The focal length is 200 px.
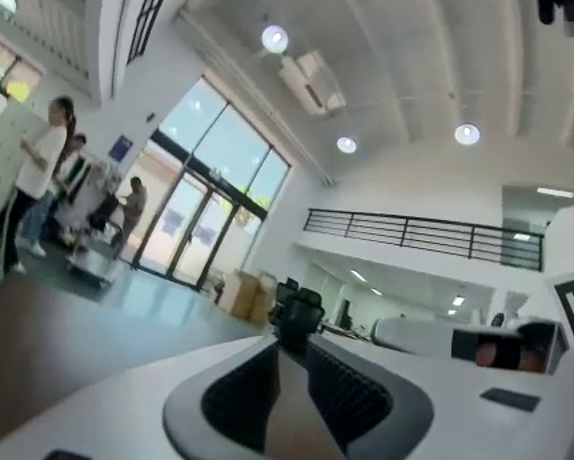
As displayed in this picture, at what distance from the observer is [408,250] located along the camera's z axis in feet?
14.115

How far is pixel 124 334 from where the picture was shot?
0.526 m

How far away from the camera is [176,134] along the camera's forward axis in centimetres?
399.4

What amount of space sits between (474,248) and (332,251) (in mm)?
3573

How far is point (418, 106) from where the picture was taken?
4260mm

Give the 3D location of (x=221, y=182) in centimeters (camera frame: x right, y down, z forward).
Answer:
(-167.2, -123.7, 498.4)

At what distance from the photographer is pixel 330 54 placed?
392.6 cm

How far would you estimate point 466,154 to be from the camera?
167.92 inches

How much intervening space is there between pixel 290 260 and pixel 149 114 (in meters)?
5.547

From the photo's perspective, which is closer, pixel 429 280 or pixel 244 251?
pixel 429 280

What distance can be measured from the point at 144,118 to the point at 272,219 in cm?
410.6

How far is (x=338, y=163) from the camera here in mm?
7190

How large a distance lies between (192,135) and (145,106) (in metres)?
1.235

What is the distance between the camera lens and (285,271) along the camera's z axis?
257.14 inches

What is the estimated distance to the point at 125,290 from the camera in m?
2.518

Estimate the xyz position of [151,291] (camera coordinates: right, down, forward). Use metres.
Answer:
(-2.400, 1.060, 3.083)

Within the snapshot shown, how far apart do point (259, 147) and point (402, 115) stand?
4206 mm

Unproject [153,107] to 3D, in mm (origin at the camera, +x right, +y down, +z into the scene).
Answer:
(-2721, -2523, 3356)

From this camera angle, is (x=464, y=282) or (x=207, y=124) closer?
(x=464, y=282)

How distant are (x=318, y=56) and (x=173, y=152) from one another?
376.1cm
